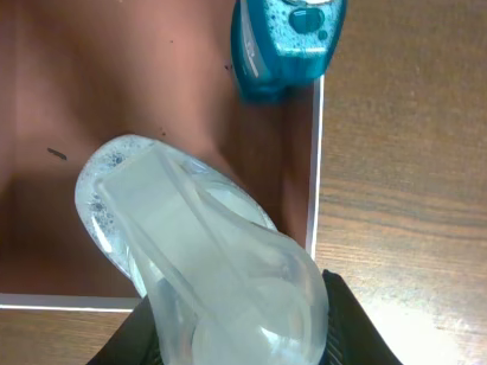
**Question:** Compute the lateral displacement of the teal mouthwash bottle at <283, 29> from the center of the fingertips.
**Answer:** right 0.02 metres

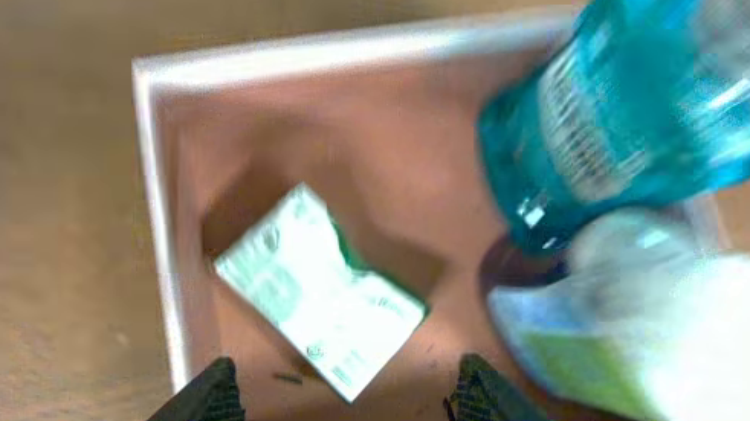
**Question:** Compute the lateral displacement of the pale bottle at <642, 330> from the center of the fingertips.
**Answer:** right 0.09 metres

